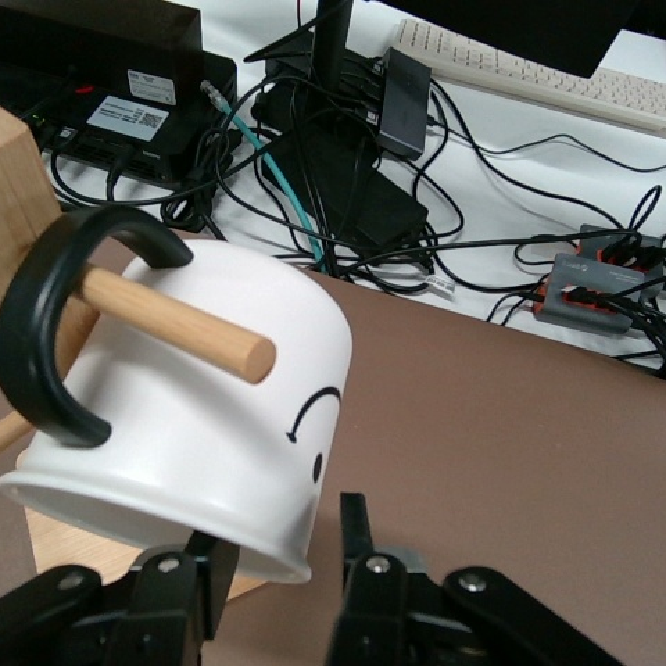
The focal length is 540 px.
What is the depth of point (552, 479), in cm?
45.7
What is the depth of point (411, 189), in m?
0.636
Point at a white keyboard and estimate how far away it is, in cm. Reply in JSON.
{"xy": [619, 97], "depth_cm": 75.4}
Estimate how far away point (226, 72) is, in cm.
62.4
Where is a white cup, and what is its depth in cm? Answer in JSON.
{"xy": [215, 454], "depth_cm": 13.3}
